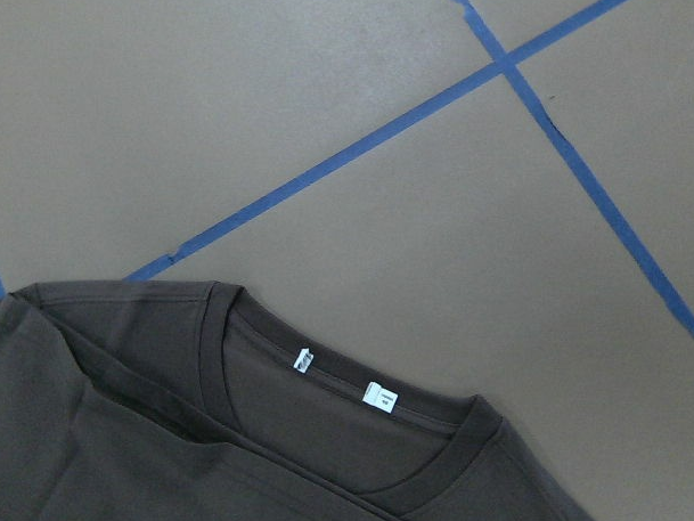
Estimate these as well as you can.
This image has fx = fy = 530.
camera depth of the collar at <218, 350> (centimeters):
35.0
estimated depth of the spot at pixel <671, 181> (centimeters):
32.9
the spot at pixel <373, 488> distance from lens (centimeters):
32.1
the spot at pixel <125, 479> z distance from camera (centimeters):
34.2
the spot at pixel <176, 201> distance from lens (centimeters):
37.6
